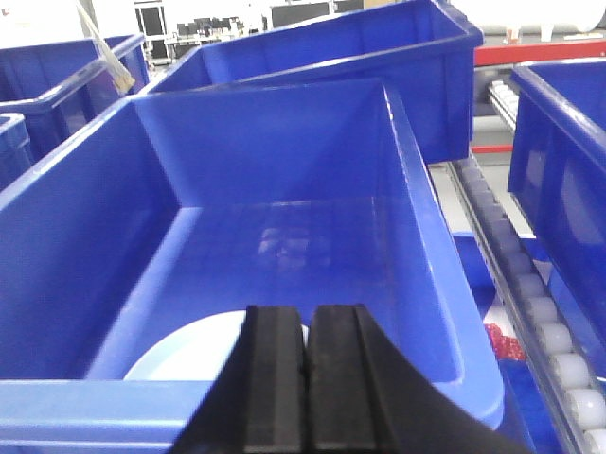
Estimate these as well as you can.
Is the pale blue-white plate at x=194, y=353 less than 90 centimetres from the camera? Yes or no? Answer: yes
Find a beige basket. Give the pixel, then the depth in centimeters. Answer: beige basket not visible
